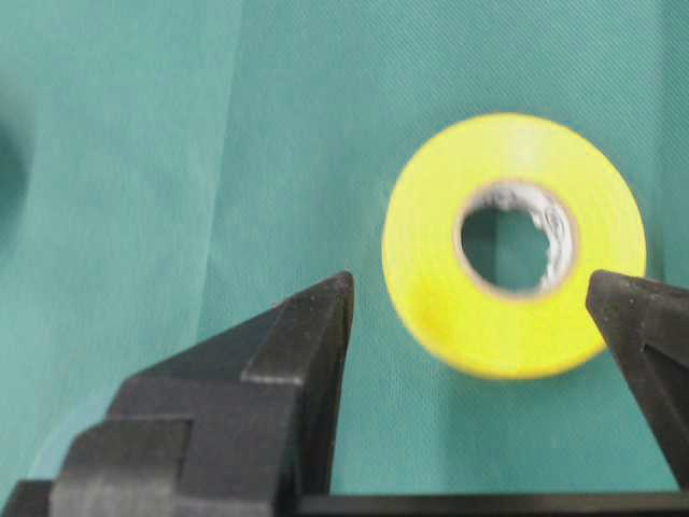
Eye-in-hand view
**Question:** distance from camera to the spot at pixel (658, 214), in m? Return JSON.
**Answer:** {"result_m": 0.221}

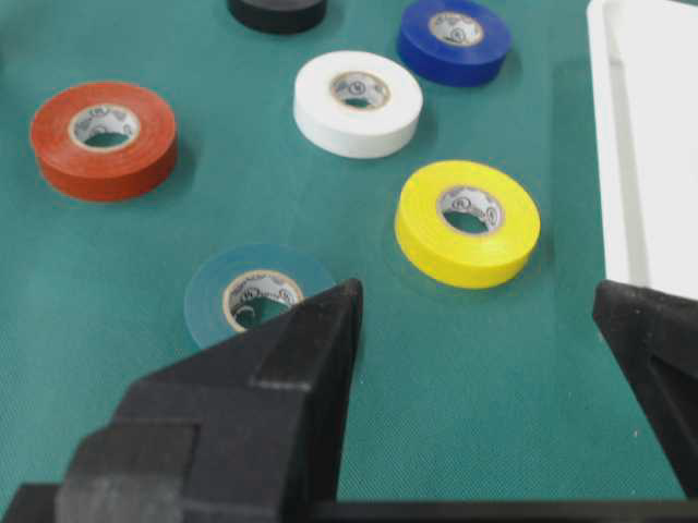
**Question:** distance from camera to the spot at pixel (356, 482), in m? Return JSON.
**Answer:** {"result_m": 0.294}

